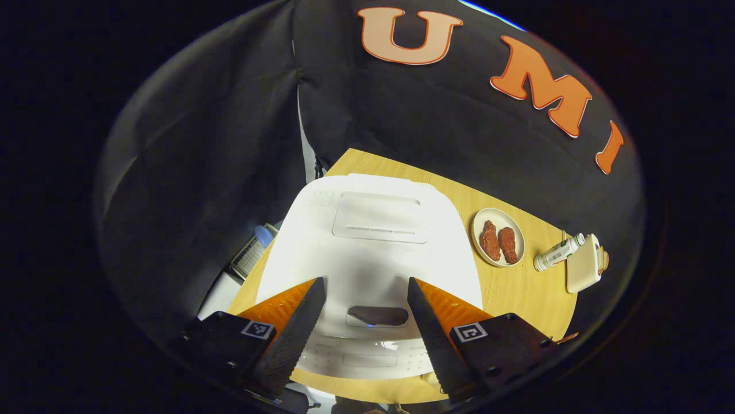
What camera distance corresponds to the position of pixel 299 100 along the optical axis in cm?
63.4

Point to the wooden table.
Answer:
[517,293]

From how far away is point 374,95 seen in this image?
0.540 metres

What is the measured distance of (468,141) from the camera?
1.643ft

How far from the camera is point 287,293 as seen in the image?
0.386 feet

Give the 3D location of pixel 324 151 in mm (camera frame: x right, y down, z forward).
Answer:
(-222, -350, 902)

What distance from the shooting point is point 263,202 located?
0.795 metres

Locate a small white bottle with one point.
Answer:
(557, 252)

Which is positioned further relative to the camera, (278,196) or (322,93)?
(278,196)

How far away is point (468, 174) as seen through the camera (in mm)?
592

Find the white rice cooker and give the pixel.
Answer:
[374, 252]

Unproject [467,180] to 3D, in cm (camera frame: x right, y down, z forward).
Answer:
(37.9, -12.9, 61.5)

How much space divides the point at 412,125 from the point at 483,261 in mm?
540

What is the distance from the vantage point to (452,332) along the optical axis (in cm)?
6.5

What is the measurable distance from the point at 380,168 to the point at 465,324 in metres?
0.555

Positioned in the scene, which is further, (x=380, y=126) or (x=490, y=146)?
(x=380, y=126)

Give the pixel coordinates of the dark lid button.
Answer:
(376, 315)

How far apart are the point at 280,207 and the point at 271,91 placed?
702mm

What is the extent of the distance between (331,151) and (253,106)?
0.501 meters

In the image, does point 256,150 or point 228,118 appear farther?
point 256,150

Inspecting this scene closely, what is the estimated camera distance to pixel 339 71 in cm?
50.2
